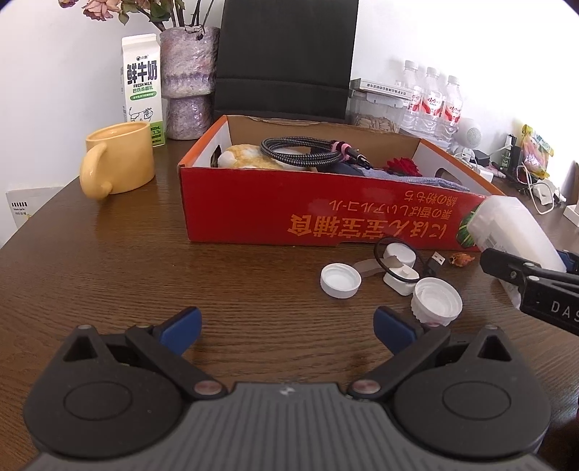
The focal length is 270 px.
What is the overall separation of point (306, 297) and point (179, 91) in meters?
0.454

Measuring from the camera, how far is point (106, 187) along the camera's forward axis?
26.9 centimetres

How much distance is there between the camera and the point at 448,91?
1.645 ft

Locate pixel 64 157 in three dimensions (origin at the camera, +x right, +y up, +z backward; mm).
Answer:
(-678, 255, -581)

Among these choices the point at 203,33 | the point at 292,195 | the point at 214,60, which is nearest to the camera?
the point at 292,195

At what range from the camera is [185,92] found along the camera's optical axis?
427 millimetres

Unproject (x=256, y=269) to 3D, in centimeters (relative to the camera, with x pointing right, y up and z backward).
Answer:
(-2.5, -2.1, -20.6)

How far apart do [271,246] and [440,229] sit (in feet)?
0.528

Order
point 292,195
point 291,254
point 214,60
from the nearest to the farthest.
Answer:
point 292,195
point 291,254
point 214,60

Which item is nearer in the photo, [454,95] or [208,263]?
[208,263]

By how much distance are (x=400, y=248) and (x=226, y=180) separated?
15.8cm

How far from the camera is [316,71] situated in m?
0.426

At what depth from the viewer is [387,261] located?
21.0 cm

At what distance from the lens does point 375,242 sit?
236mm

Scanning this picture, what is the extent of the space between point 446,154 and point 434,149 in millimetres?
34

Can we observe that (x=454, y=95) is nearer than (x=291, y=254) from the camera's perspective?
No

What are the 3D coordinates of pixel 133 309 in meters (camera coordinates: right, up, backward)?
(-0.107, -0.047, -0.162)

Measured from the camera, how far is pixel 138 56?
339 millimetres

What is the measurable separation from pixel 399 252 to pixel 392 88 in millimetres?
328

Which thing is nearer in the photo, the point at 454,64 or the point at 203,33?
the point at 203,33

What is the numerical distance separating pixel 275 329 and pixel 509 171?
32.28 inches

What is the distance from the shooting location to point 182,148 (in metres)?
0.455

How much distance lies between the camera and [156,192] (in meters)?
0.302
